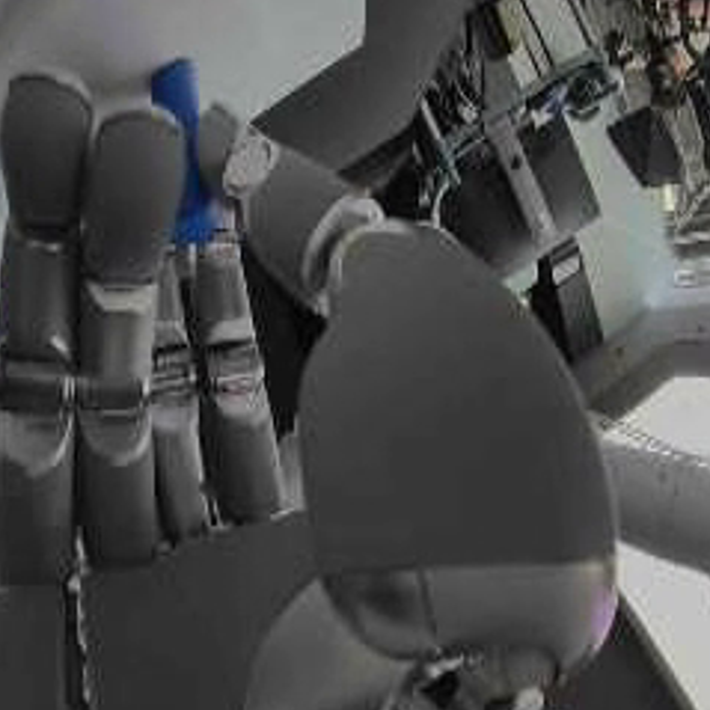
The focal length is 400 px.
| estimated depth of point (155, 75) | 10.8 cm |
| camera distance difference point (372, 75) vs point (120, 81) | 16.7 cm |
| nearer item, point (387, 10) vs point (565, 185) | Point (387, 10) |
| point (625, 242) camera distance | 294.4 cm |
